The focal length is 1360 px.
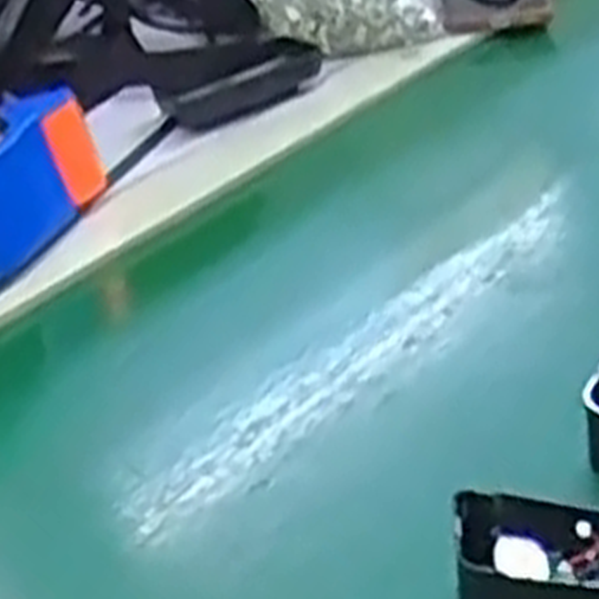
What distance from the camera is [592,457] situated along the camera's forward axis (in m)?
0.562

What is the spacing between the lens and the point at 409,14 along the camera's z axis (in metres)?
0.952

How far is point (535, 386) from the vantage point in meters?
0.638

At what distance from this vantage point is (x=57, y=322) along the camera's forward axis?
803 millimetres

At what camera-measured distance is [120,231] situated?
0.778m

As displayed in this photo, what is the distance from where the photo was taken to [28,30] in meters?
1.041

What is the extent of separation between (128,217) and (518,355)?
10.07 inches

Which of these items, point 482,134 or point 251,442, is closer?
point 251,442

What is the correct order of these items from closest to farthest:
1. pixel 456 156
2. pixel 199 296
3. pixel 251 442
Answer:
pixel 251 442 → pixel 199 296 → pixel 456 156

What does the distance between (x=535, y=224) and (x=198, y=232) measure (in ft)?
0.764

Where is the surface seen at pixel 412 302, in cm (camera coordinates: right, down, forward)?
(5.8, 0.1, 69.2)

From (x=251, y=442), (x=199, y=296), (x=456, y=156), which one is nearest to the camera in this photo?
(x=251, y=442)

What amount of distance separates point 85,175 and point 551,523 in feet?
1.269

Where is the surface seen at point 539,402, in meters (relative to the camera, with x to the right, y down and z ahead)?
(0.112, 0.048, 0.632)

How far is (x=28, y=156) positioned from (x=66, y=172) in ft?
0.093

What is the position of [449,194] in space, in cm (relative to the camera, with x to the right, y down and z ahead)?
(10.9, -7.6, 98.7)

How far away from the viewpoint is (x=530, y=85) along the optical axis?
0.982 meters

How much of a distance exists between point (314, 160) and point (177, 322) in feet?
0.494

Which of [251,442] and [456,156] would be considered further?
[456,156]

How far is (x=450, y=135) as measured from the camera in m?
0.976

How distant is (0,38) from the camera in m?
1.015

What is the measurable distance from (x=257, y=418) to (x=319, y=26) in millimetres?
403
